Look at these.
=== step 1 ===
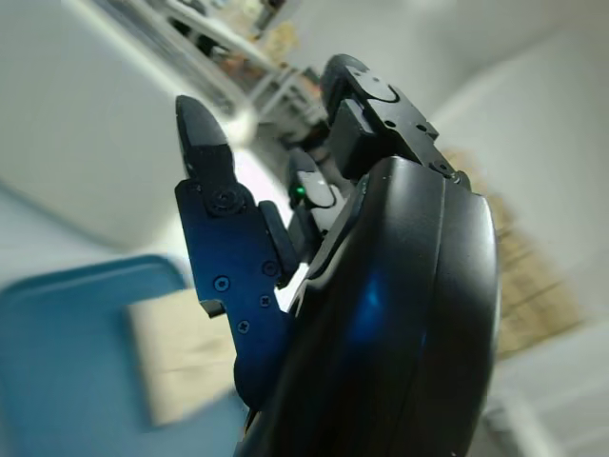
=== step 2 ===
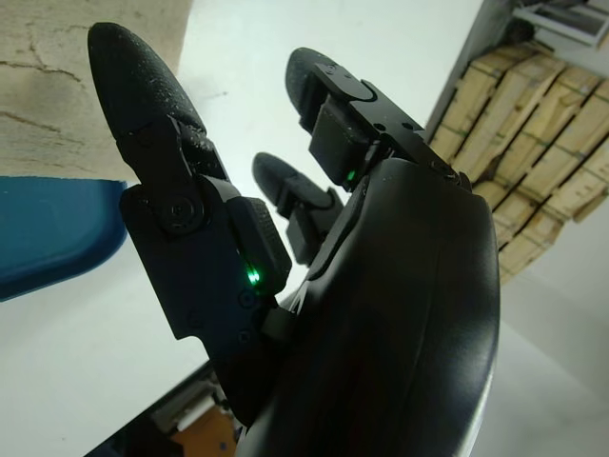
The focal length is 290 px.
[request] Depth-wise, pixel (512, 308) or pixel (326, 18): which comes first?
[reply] Pixel (326, 18)
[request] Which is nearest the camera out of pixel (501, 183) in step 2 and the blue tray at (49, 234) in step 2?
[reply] The blue tray at (49, 234) in step 2
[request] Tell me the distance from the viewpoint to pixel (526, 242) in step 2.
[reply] 2.66 metres
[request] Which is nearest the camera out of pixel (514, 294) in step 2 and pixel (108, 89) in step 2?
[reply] Pixel (108, 89) in step 2
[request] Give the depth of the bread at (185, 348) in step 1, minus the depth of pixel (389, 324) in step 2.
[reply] 0.20 metres
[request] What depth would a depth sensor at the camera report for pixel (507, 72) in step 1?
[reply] 2.84 metres
